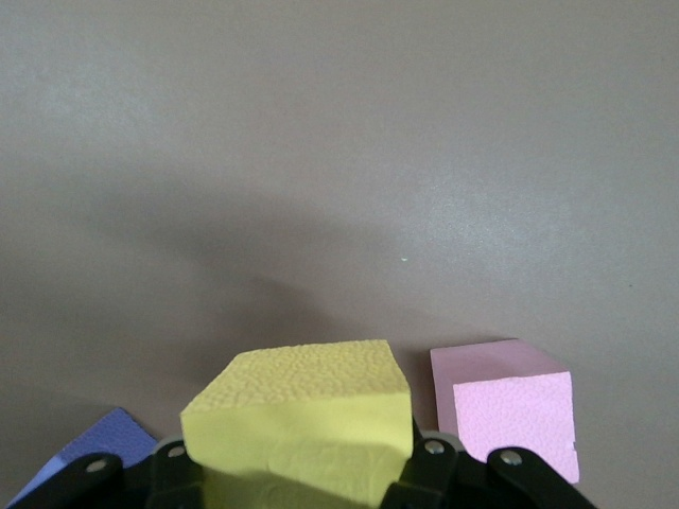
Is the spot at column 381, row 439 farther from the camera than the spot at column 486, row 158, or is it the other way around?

The spot at column 486, row 158

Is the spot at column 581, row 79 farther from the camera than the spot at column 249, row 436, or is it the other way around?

The spot at column 581, row 79

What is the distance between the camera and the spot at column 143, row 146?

~262 mm

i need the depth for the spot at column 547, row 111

~250 mm

